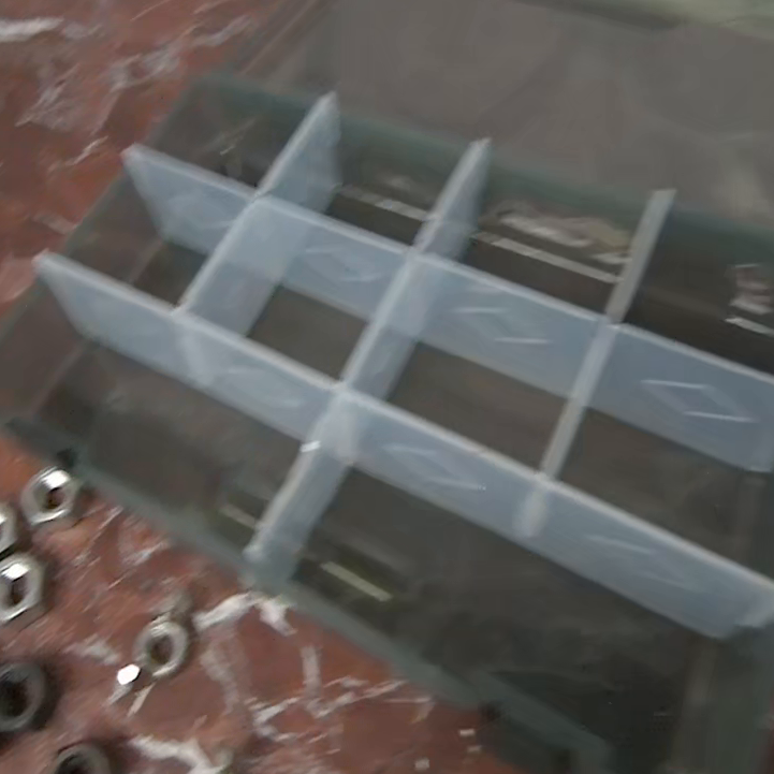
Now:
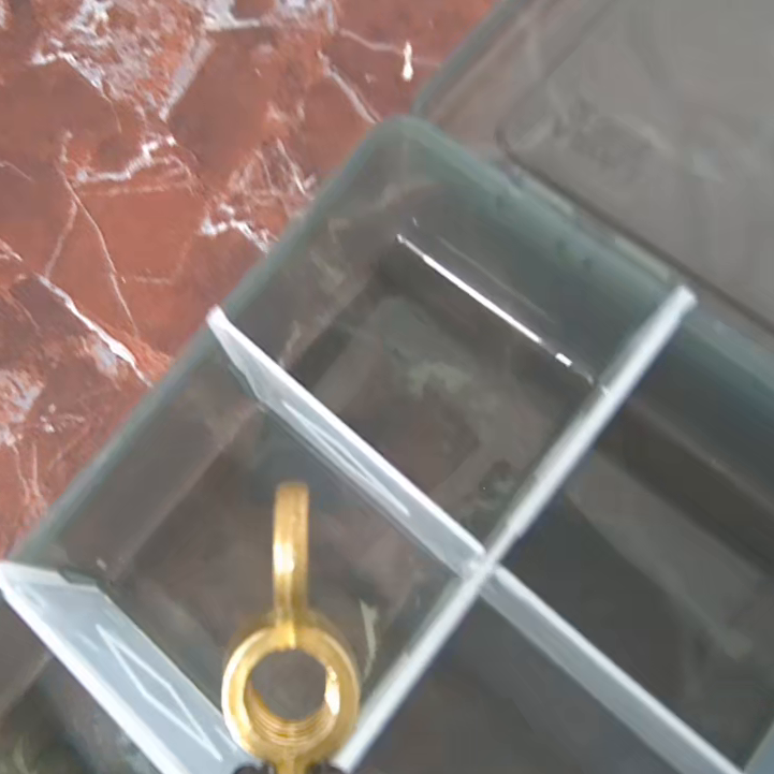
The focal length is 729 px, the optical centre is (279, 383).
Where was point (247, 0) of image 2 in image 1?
[135, 72]
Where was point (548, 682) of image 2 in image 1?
[325, 310]
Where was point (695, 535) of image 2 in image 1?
[388, 237]
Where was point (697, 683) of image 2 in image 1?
hidden
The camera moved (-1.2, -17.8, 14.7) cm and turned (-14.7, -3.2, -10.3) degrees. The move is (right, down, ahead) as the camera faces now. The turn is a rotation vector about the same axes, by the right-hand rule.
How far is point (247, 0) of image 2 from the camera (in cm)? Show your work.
In image 1: (135, 72)
Lens distortion: small, but non-square pixels can throw off triangulation
Depth ≈ 24.7 cm
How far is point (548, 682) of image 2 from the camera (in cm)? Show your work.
In image 1: (325, 310)
Lens distortion: small, but non-square pixels can throw off triangulation
Depth ≈ 17.5 cm
